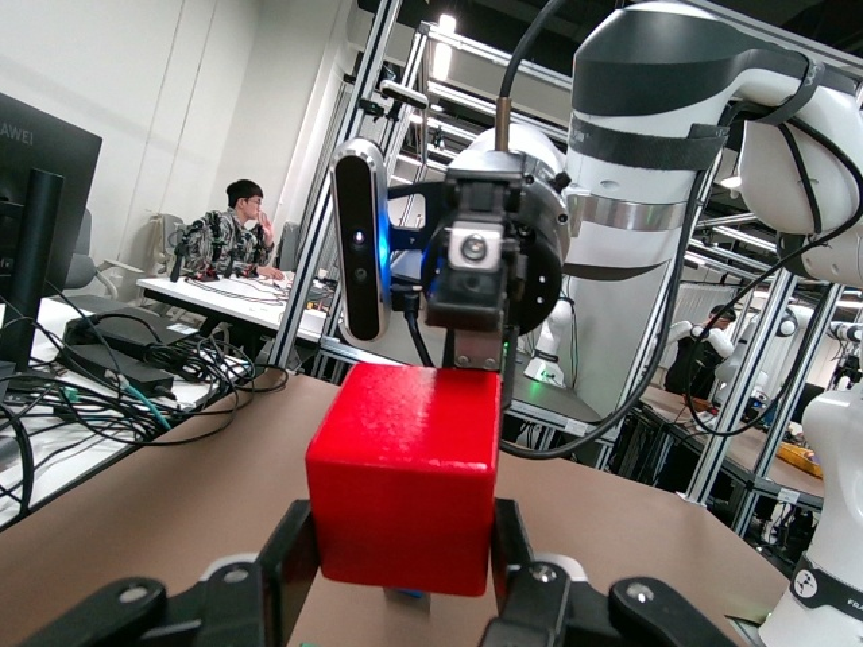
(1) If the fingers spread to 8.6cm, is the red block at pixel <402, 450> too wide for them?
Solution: no
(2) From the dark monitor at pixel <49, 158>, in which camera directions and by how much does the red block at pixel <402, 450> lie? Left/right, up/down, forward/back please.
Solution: 62.4cm right; 31.2cm down; 71.1cm back
